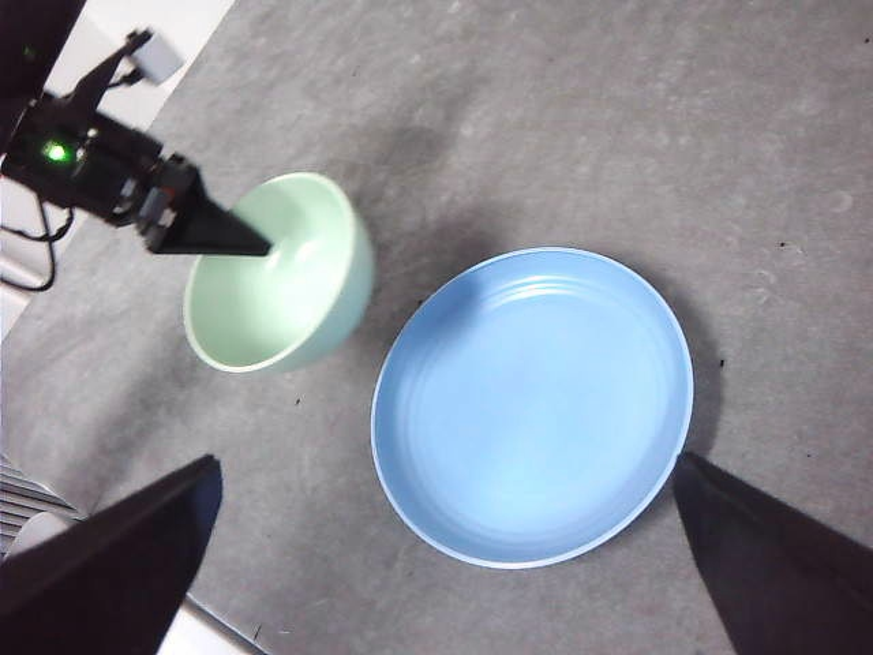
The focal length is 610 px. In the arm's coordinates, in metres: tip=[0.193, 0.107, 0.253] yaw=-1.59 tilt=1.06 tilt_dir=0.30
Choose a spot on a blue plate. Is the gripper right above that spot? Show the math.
Blue plate: at (532, 403)
Going straight down, the gripper lands at: (685, 636)
Error right in the image ≈ -0.060 m
Error up in the image ≈ 0.130 m
Image right, in the arm's axes = (cos(yaw), sin(yaw)) = (cos(-1.59), sin(-1.59)) = (-0.019, -1.000)
Image up, in the arm's axes = (-sin(yaw), cos(yaw)) = (1.000, -0.019)
Move = error right × image right + error up × image up = -0.060 × (-0.019, -1.000) + 0.130 × (1.000, -0.019) = (0.131, 0.058) m
Target = tip + move = (0.193, 0.107) + (0.131, 0.058) = (0.324, 0.165) m
Distance to move = √(0.131² + 0.058²) = 0.143 m
Lined up (within 0.02 m)? 0.143 ≥ 0.02, so no
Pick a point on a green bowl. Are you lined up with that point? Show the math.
Green bowl: at (270, 313)
Going straight down, the gripper lands at: (685, 636)
Error right in the image ≈ -0.214 m
Error up in the image ≈ 0.200 m
Image right, in the arm's axes = (cos(yaw), sin(yaw)) = (cos(-1.59), sin(-1.59)) = (-0.019, -1.000)
Image up, in the arm's axes = (-sin(yaw), cos(yaw)) = (1.000, -0.019)
Move = error right × image right + error up × image up = -0.214 × (-0.019, -1.000) + 0.200 × (1.000, -0.019) = (0.204, 0.210) m
Target = tip + move = (0.193, 0.107) + (0.204, 0.210) = (0.397, 0.317) m
Distance to move = √(0.204² + 0.210²) = 0.293 m
Lined up (within 0.02 m)? 0.293 ≥ 0.02, so no
